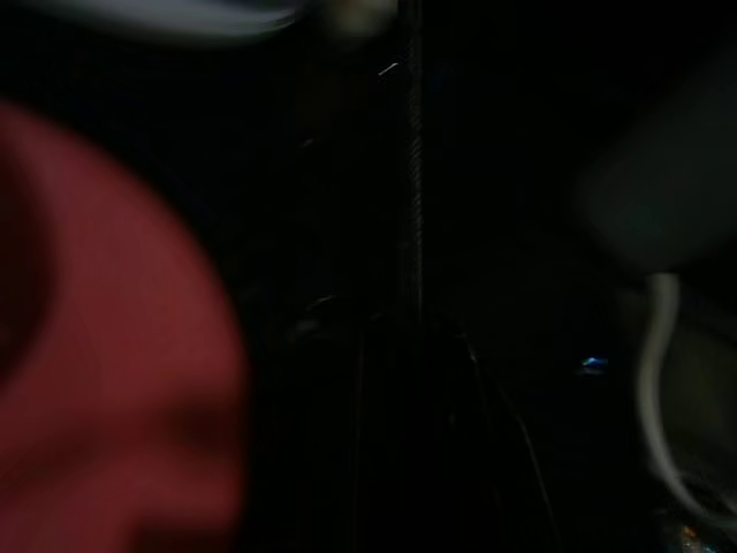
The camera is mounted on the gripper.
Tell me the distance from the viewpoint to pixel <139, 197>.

157 millimeters

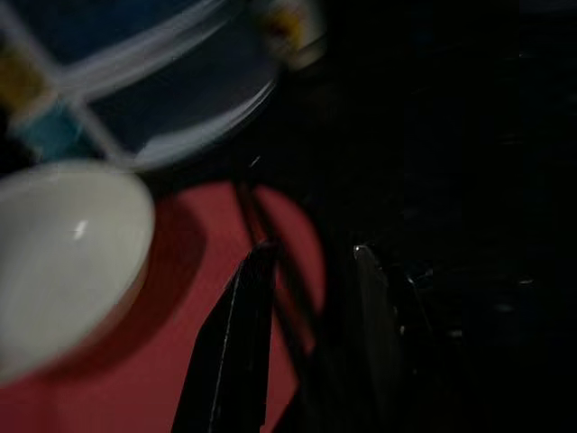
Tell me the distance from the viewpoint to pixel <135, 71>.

322 millimeters

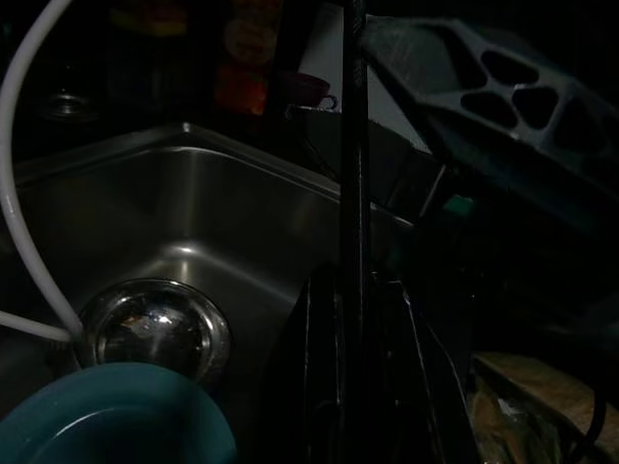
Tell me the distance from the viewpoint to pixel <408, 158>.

149 millimeters

